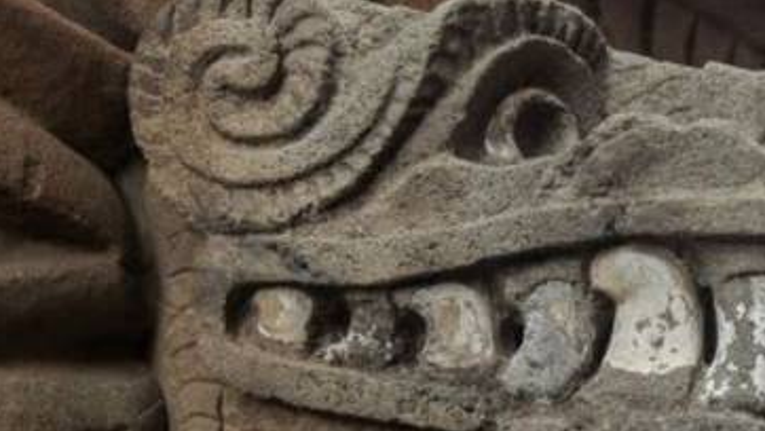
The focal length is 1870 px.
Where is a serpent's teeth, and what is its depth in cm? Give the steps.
Pixel: (649, 320)
Endpoints: (630, 244), (664, 396)
Size in pixels = √((664 - 630)² + (396 - 244)²) = 156 px
Actual size ≈ 18.7 cm
Depth = focal length × actual size / size in pixels = 1870 × 18.7 / 156 = 224.2 cm
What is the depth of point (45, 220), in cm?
250.6
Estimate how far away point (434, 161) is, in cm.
237.8
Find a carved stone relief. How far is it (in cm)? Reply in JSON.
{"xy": [216, 282], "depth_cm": 252.9}
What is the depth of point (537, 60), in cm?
246.8
